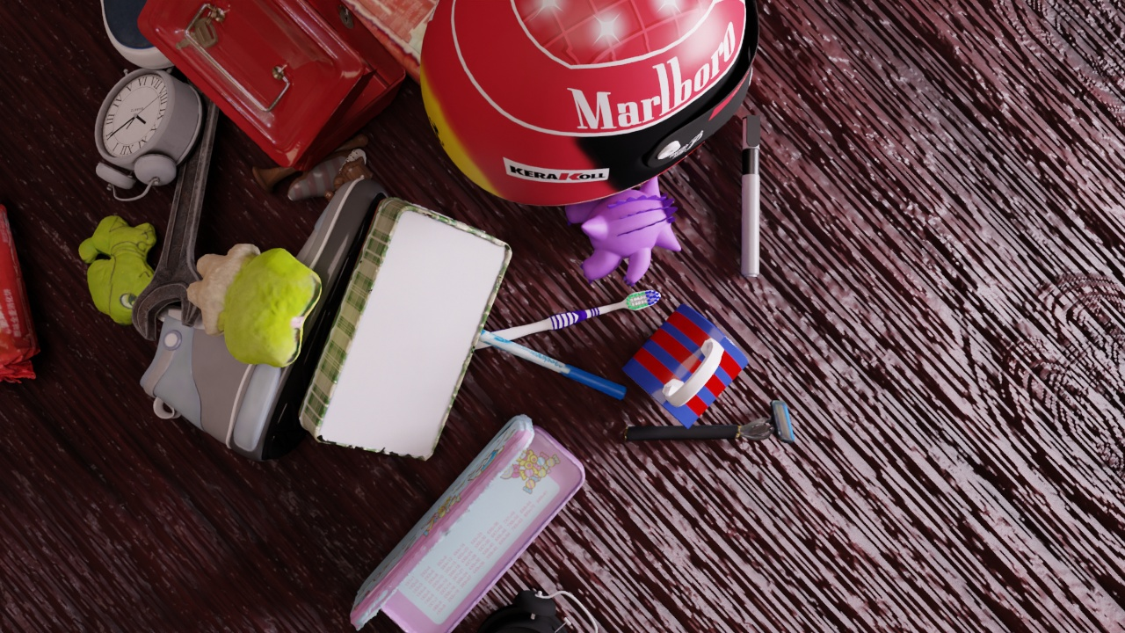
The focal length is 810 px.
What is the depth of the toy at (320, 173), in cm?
71.0
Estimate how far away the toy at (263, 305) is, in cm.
62.6
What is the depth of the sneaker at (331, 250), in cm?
69.2
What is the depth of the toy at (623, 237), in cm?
69.2
